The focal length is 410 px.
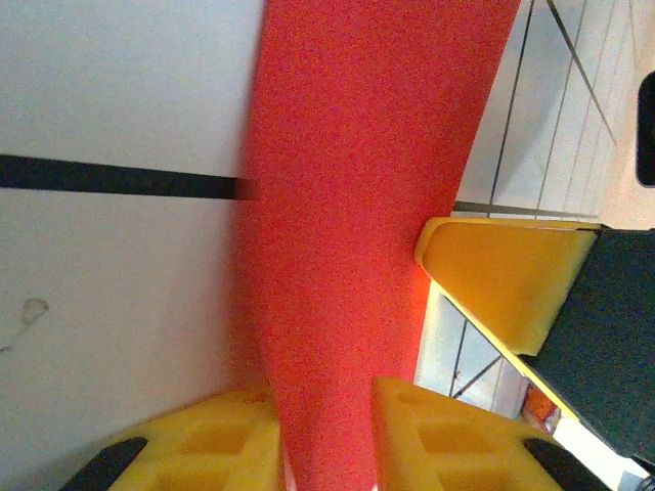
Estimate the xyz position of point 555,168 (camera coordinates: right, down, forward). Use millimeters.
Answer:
(160, -55, 280)

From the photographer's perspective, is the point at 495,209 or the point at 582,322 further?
the point at 495,209

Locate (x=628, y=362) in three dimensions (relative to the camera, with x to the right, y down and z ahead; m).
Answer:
(0.070, 0.027, 0.093)

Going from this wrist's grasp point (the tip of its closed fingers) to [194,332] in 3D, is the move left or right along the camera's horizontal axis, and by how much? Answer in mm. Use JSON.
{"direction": "left", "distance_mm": 25}

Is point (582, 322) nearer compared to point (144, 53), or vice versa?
point (144, 53)

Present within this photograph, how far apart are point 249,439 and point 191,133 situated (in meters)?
0.050

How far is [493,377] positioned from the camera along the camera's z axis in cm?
27.6

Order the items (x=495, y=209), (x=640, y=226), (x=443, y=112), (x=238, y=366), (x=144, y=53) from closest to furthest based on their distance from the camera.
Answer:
(x=144, y=53) → (x=238, y=366) → (x=443, y=112) → (x=495, y=209) → (x=640, y=226)

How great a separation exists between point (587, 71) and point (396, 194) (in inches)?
10.87

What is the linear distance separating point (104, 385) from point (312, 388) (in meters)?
0.053

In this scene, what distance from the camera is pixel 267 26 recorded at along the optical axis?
0.233ft

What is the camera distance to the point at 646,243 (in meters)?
0.091

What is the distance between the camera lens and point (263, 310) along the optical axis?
85 mm

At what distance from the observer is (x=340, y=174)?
0.093 metres

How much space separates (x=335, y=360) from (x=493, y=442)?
5.1 centimetres

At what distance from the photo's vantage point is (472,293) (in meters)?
0.107

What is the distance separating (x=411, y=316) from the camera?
13.9cm

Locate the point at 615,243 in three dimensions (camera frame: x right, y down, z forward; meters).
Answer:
(0.066, -0.001, 0.092)

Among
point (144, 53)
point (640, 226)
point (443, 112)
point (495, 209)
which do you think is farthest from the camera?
point (640, 226)

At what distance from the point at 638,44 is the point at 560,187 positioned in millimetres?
331

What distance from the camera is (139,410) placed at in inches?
2.72

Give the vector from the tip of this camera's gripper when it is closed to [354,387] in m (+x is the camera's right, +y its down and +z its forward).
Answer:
(0.007, 0.007, 0.026)

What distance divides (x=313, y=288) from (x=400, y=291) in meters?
0.043

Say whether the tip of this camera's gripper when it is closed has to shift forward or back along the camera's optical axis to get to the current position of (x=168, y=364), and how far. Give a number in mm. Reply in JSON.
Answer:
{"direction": "back", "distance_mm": 22}

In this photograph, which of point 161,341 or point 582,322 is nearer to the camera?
point 161,341

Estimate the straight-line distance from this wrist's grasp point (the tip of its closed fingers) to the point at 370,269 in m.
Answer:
0.036

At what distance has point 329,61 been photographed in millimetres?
82
